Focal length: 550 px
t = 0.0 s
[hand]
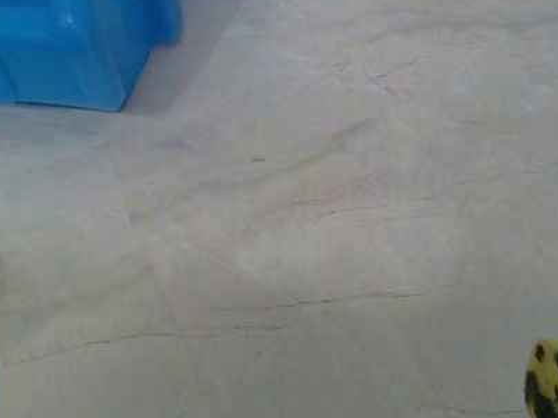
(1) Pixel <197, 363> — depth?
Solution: about 6.3 inches
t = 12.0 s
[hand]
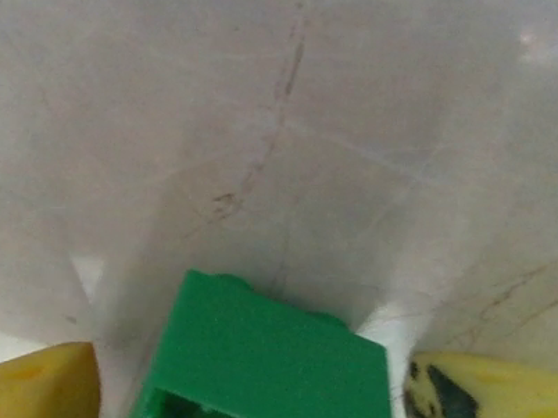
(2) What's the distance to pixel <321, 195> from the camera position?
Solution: about 2.9 inches
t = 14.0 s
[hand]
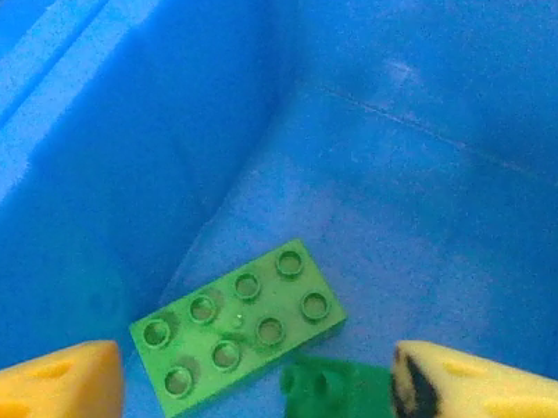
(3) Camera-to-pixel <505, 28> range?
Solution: about 6.5 inches
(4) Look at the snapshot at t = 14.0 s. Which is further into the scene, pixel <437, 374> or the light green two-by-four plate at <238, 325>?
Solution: the light green two-by-four plate at <238, 325>
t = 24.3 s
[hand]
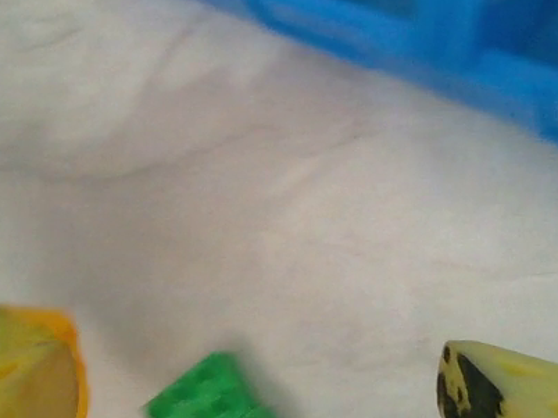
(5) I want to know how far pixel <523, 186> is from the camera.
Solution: about 9.7 inches
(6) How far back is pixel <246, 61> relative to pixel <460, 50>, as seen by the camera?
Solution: about 4.7 inches
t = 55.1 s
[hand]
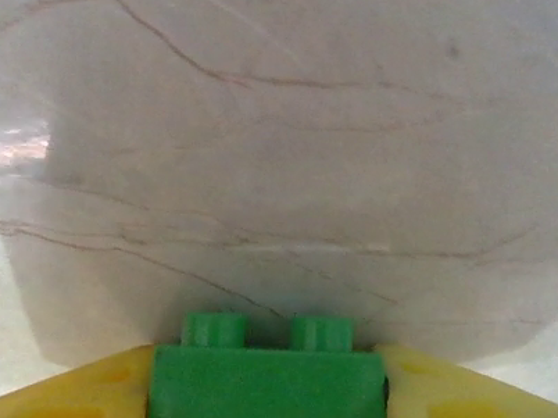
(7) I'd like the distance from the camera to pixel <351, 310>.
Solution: about 3.4 inches
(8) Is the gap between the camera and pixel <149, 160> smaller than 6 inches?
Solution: yes
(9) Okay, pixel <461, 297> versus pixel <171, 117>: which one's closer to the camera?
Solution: pixel <171, 117>
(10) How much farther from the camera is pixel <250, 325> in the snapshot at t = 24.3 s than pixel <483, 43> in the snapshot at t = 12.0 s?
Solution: 8.7 inches
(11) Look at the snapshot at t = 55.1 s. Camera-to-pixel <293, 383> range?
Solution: about 2.9 inches
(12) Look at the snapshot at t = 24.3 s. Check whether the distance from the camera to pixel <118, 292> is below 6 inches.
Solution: no
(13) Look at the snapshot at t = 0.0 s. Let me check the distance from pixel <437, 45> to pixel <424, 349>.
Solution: about 5.1 inches
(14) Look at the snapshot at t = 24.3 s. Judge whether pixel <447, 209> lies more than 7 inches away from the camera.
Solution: yes
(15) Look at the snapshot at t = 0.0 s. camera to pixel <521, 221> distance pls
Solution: about 7.1 inches
